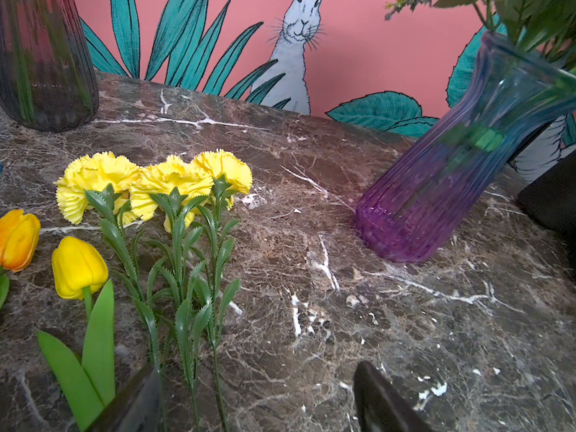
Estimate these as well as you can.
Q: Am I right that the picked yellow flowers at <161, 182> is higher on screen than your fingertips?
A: yes
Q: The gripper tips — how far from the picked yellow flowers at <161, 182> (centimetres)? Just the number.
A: 19.5
